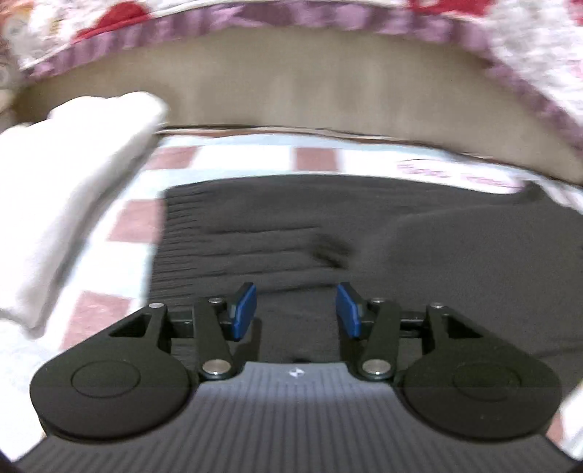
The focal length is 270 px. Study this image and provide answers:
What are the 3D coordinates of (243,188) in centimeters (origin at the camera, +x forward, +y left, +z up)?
(28.5, 5.4, 4.0)

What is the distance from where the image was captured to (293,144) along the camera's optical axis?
38.9 cm

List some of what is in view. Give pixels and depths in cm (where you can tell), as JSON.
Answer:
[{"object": "beige cushion", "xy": [292, 84], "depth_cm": 38.6}, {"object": "dark knit sweater", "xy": [383, 233]}, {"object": "white folded cloth", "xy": [73, 189], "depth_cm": 22.1}, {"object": "checked blanket", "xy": [233, 156], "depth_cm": 35.6}]

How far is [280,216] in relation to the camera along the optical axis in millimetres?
265

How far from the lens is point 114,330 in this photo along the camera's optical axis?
0.232ft

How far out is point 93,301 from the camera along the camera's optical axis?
0.618 ft

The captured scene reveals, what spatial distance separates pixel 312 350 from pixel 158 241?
0.176m

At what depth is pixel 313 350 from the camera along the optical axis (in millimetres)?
175

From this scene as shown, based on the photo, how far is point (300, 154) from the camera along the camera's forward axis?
1.205ft

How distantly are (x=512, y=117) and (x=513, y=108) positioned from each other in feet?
0.065

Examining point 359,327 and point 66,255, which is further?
point 66,255

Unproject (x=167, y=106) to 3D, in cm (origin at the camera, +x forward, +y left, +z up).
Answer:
(40.7, 22.3, 20.9)

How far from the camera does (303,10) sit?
0.291 m

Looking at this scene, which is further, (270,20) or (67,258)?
(270,20)

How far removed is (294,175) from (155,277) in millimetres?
186

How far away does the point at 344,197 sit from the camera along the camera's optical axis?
28.3 cm

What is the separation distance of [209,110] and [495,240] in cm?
45.1
